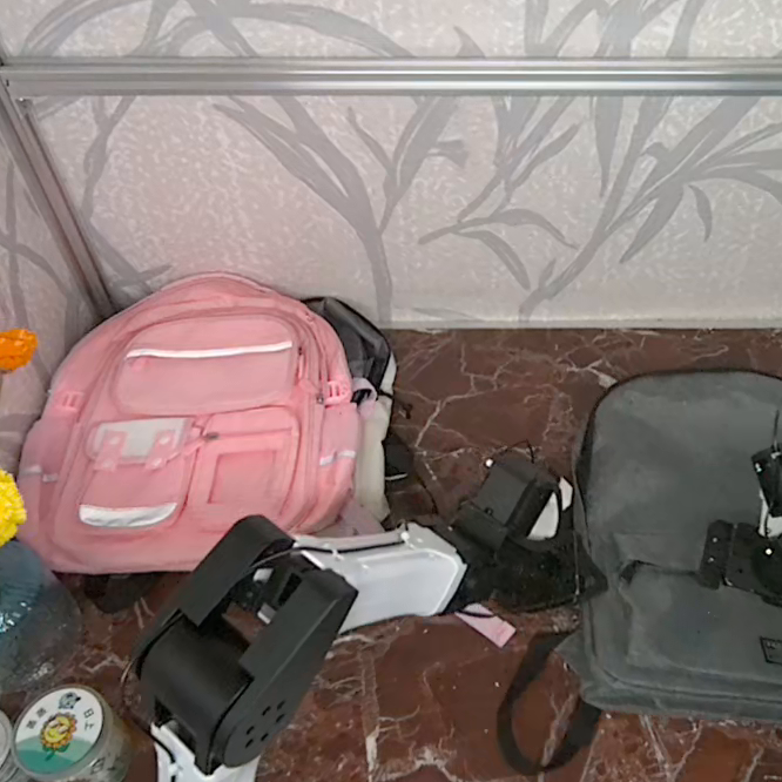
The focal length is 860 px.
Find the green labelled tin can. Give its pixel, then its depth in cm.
(72, 740), 78.2 cm
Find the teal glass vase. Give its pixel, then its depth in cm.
(32, 629), 95.2 cm
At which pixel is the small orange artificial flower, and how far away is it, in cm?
(9, 348), 75.1 cm
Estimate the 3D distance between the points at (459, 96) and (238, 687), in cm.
73.6
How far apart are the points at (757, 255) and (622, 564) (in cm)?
50.2
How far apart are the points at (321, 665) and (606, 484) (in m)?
0.541
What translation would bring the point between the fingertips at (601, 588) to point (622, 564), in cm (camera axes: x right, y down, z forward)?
2.5, -2.4, 1.6
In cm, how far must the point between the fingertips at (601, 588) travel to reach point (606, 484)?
13.5
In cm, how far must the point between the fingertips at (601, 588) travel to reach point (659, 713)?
13.7
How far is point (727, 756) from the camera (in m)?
0.859
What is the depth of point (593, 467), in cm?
103.2
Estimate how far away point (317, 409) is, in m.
1.049
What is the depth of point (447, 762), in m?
0.855
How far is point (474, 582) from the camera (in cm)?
72.4
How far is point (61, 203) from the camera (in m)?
1.087
